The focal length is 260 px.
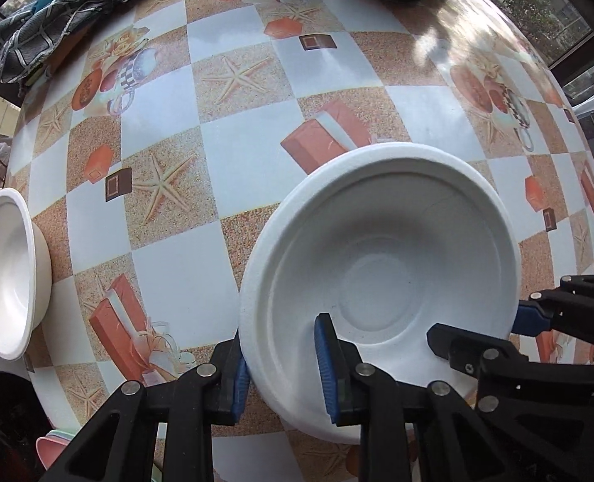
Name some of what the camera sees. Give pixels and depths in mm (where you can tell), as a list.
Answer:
- white foam bowl [380, 257]: 128 mm
- dark checked cloth [43, 29]
- patterned table [218, 157]: 139 mm

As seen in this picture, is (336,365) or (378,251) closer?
(336,365)

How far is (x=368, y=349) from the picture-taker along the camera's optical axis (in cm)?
12.6

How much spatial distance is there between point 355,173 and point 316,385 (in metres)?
0.092

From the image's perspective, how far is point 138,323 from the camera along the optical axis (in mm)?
129

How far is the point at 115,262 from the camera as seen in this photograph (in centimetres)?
13.2

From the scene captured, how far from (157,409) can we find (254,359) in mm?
39

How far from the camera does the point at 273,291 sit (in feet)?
0.298

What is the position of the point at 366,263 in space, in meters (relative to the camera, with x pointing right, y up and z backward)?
(0.036, -0.011, -0.128)

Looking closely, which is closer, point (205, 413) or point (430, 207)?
point (205, 413)

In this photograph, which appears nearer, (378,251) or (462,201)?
(462,201)

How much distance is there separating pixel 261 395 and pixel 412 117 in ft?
0.590

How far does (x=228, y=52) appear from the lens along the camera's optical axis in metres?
0.147

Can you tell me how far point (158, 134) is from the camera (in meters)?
0.140

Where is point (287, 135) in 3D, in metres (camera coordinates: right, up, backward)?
(-0.005, 0.062, -0.141)

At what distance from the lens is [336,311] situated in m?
0.127

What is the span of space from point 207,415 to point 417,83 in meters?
0.224

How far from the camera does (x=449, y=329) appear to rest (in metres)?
0.102
